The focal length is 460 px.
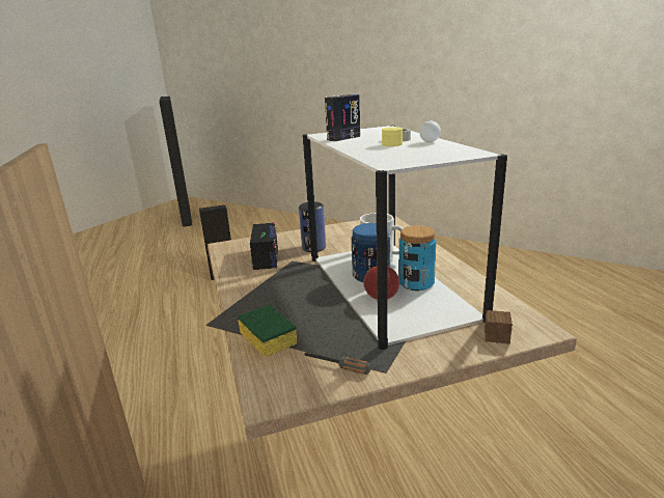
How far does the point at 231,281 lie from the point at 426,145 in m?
0.541

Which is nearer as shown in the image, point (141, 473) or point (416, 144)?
point (416, 144)

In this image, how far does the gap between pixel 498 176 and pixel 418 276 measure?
0.285 meters

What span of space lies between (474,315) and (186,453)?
1.264 metres

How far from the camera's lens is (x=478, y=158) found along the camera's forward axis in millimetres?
740

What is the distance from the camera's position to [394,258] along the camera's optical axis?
1.140 meters

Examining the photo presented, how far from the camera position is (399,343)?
81.8cm

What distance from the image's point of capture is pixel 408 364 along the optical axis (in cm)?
76.5

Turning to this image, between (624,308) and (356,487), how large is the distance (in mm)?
1758

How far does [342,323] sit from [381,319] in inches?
5.06

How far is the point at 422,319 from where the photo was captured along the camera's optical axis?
87.8cm

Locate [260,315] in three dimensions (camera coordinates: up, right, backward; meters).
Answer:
(-0.124, -0.132, -0.860)

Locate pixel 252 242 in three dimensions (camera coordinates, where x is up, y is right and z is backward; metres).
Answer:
(0.016, -0.191, -1.113)

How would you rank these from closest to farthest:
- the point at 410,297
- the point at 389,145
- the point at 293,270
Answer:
the point at 389,145 → the point at 410,297 → the point at 293,270

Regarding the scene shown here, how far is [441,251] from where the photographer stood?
1.185 m

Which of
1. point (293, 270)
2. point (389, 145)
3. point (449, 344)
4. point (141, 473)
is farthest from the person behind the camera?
point (141, 473)

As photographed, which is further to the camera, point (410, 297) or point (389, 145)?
point (410, 297)

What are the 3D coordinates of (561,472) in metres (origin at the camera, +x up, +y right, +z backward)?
(-0.727, 0.747, -1.503)

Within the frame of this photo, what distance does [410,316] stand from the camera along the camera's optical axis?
2.911 feet

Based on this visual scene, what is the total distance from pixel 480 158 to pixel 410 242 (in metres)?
0.254

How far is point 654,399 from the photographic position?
178.3cm

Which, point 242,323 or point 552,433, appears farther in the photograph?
point 552,433

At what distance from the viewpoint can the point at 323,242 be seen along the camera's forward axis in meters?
1.220
